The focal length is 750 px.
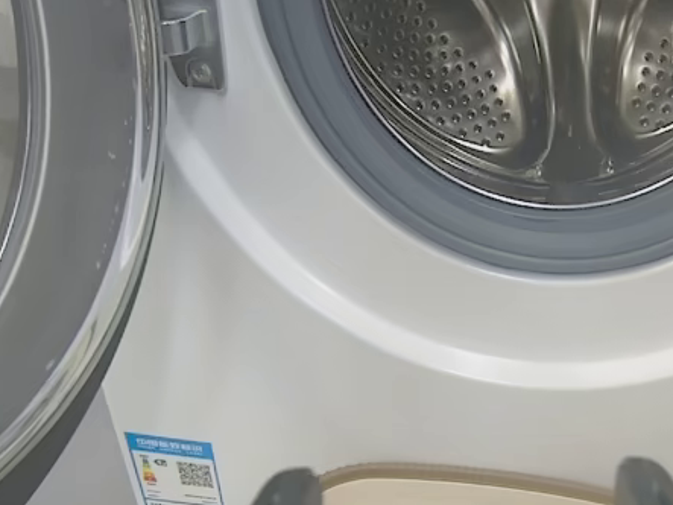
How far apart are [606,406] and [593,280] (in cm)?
8.8

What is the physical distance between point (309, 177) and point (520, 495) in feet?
0.853

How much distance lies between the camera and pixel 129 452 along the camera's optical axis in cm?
56.9

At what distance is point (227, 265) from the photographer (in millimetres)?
468

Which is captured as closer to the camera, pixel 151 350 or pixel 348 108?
pixel 348 108

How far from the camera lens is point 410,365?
1.566ft

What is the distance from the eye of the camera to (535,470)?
50.3 centimetres

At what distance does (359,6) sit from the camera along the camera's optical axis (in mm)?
418

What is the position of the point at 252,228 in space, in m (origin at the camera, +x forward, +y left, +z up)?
(0.463, 0.047, 0.012)

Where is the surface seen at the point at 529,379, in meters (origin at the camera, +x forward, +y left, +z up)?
(0.470, -0.123, -0.082)

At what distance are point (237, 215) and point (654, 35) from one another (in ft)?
0.838

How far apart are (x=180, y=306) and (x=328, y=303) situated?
0.298 ft

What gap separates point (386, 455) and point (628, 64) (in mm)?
299

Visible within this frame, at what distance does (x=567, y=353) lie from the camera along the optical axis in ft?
1.530

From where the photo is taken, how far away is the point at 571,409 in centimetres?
47.1

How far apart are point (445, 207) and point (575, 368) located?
0.447 ft

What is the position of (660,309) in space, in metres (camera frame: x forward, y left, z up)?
(0.439, -0.198, -0.034)

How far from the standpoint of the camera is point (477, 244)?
44.7 centimetres

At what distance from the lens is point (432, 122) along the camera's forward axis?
1.483 feet
